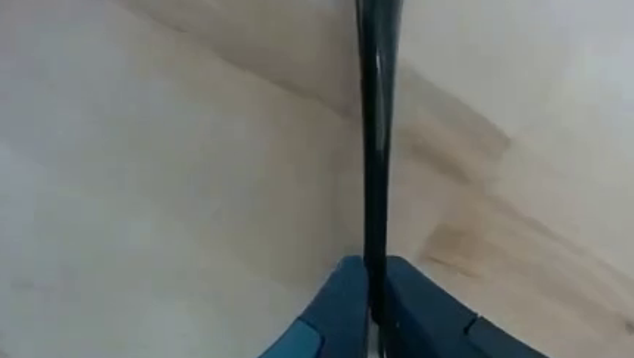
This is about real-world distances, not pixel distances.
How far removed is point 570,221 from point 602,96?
0.04m

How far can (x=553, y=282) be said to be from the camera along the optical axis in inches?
5.57

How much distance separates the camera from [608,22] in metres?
0.13

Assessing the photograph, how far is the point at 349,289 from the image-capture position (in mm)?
86

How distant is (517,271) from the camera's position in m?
0.14

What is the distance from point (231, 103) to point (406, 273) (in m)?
0.06

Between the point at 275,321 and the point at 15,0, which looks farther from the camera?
the point at 275,321

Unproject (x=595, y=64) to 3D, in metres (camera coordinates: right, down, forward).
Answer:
(0.076, -0.032, 0.129)

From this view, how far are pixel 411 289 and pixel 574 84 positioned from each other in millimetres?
83

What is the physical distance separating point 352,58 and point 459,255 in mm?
63

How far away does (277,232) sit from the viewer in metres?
0.13

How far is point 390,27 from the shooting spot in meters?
0.12

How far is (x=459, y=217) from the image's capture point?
133mm

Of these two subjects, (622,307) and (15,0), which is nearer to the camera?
(15,0)

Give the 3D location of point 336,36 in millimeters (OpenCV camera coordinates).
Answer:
(5, -35, 118)

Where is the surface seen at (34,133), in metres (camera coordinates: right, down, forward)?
(-0.065, -0.010, 0.113)

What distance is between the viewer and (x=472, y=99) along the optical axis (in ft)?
0.41

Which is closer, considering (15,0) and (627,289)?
(15,0)

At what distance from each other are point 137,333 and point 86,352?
0.045 ft

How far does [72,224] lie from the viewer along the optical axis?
0.12 m
